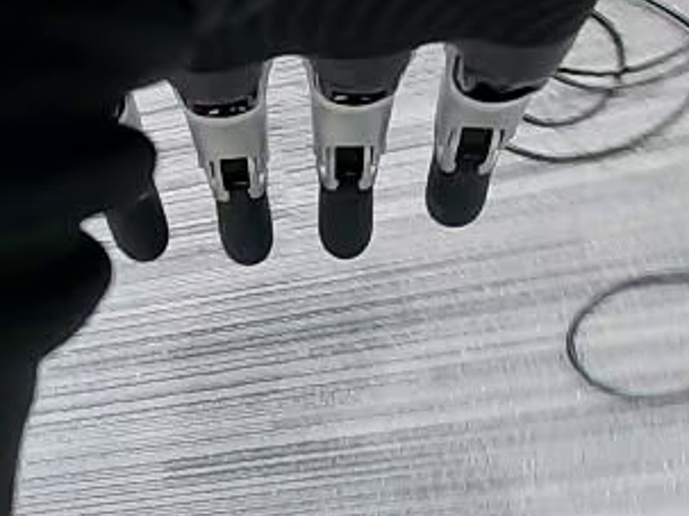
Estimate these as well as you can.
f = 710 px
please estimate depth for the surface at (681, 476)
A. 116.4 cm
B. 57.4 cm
B
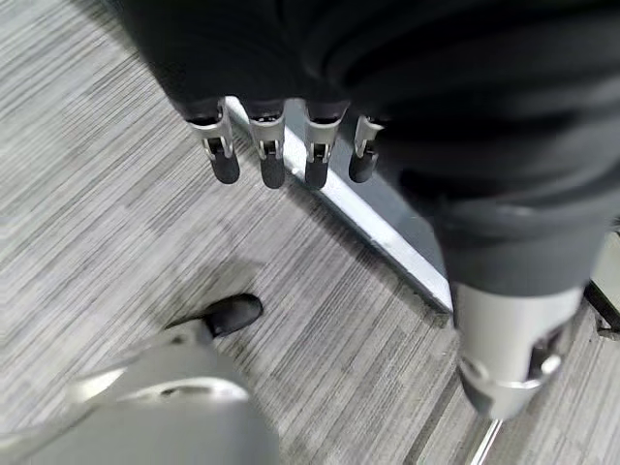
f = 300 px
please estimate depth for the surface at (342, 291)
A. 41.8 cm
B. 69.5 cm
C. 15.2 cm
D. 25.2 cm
B
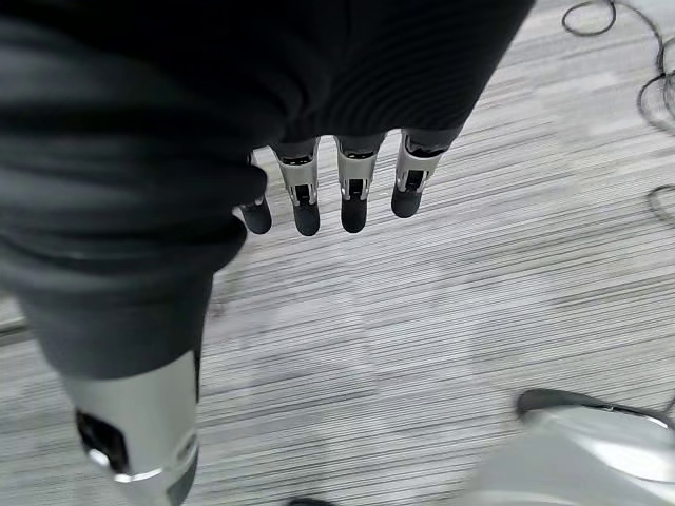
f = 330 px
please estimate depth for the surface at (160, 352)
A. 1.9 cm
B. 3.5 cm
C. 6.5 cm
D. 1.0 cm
C
